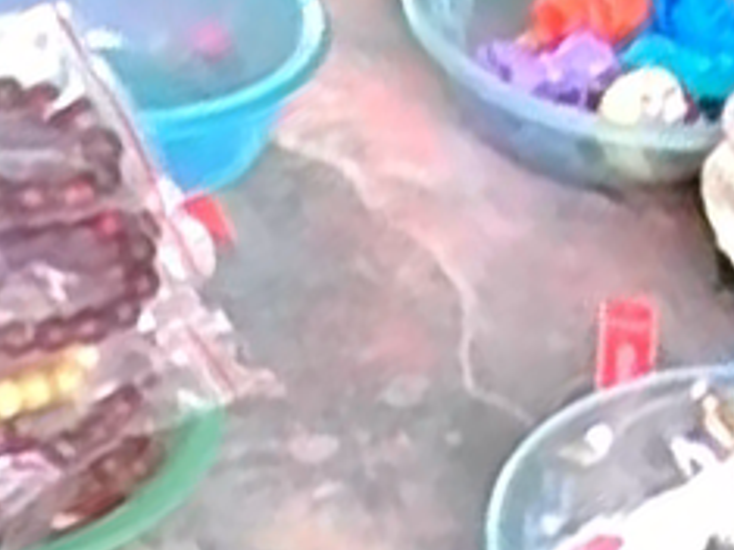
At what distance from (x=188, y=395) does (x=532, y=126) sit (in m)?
0.34

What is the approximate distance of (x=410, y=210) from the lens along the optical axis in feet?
3.67

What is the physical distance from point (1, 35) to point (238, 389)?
0.553ft

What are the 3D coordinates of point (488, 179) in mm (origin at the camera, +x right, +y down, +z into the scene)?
(64, -50, 1146)

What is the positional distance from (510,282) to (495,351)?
0.07 metres

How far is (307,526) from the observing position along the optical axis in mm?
926

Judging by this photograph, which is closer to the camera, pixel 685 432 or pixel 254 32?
pixel 685 432

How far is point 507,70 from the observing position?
44.80 inches

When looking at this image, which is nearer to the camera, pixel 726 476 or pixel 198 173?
pixel 726 476

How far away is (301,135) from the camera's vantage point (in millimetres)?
1169

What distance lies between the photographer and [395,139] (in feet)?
3.89

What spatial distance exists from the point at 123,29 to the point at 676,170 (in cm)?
30.8

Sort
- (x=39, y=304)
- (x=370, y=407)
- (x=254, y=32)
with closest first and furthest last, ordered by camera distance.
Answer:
1. (x=39, y=304)
2. (x=370, y=407)
3. (x=254, y=32)

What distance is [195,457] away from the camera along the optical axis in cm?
84.9

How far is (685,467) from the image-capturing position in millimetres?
852

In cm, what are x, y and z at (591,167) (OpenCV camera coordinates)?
(11.6, -5.5, 113.1)

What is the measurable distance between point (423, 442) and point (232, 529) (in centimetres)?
10.6

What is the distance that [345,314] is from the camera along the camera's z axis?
3.448 feet

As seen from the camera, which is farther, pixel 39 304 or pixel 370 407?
pixel 370 407

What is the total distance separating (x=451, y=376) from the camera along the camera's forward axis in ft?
3.30

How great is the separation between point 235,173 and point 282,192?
40mm

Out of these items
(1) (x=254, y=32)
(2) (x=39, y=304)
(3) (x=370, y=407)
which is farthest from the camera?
(1) (x=254, y=32)

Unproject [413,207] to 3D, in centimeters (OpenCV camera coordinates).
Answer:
(2.4, -3.4, 112.0)
